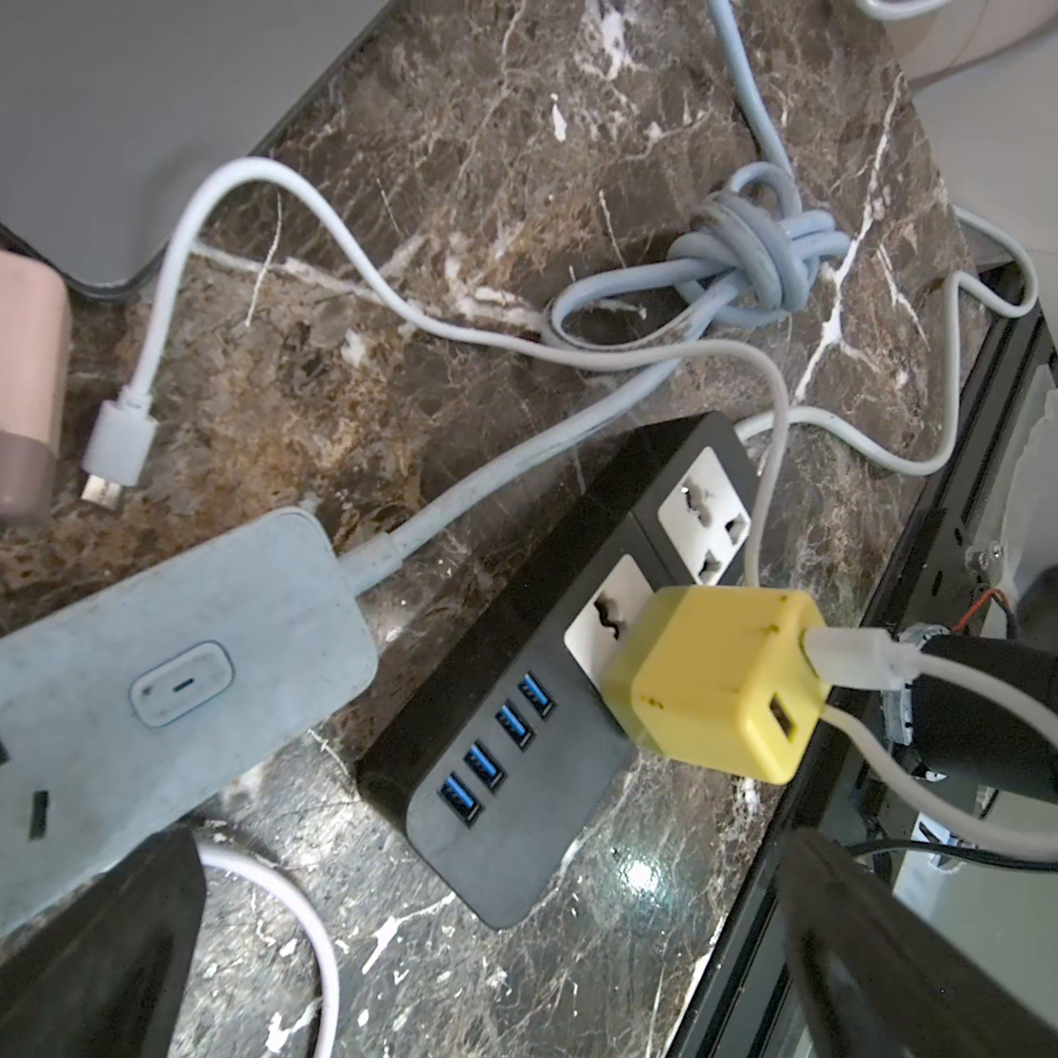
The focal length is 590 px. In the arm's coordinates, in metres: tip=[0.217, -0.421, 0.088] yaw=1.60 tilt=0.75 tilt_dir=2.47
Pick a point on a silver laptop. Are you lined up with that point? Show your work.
Silver laptop: at (70, 112)
Where the gripper would land if lowered vertically: (339, 748)
Gap right in the picture: about -0.064 m
Gap up in the picture: about 0.134 m
Picture right, in the arm's axes = (cos(yaw), sin(yaw)) = (cos(1.60), sin(1.60)) = (-0.029, 1.000)
Picture up, in the arm's axes = (-sin(yaw), cos(yaw)) = (-1.000, -0.029)
Move = gap right * picture right + gap up * picture up = -0.064 * (-0.029, 1.000) + 0.134 * (-1.000, -0.029) = (-0.132, -0.068) m
New position = tip + move = (0.217, -0.421) + (-0.132, -0.068) = (0.085, -0.489) m
Length of the move = sqrt((-0.132)^2 + (-0.068)^2) = 0.148 m
Lined up (within 0.02 m)? 0.148 >= 0.02, so no
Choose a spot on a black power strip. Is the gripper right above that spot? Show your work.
Black power strip: at (494, 765)
Where the gripper would land if lowered vertically: (339, 748)
Gap right in the picture: about 0.030 m
Gap up in the picture: about -0.001 m
Picture right, in the arm's axes = (cos(yaw), sin(yaw)) = (cos(1.60), sin(1.60)) = (-0.029, 1.000)
Picture up, in the arm's axes = (-sin(yaw), cos(yaw)) = (-1.000, -0.029)
Move = gap right * picture right + gap up * picture up = 0.030 * (-0.029, 1.000) + (-0.001) * (-1.000, -0.029) = (0.000, 0.030) m
New position = tip + move = (0.217, -0.421) + (0.000, 0.030) = (0.217, -0.391) m
Length of the move = sqrt(0.000^2 + 0.030^2) = 0.030 m
Lined up (within 0.02 m)? 0.030 >= 0.02, so no
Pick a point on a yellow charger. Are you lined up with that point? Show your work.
Yellow charger: at (711, 685)
Where the gripper would land if lowered vertically: (339, 748)
Gap right in the picture: about 0.068 m
Gap up in the picture: about 0.019 m
Picture right, in the arm's axes = (cos(yaw), sin(yaw)) = (cos(1.60), sin(1.60)) = (-0.029, 1.000)
Picture up, in the arm's axes = (-sin(yaw), cos(yaw)) = (-1.000, -0.029)
Move = gap right * picture right + gap up * picture up = 0.068 * (-0.029, 1.000) + 0.019 * (-1.000, -0.029) = (-0.021, 0.067) m
New position = tip + move = (0.217, -0.421) + (-0.021, 0.067) = (0.196, -0.354) m
Length of the move = sqrt((-0.021)^2 + 0.067^2) = 0.070 m
Lined up (within 0.02 m)? 0.070 >= 0.02, so no
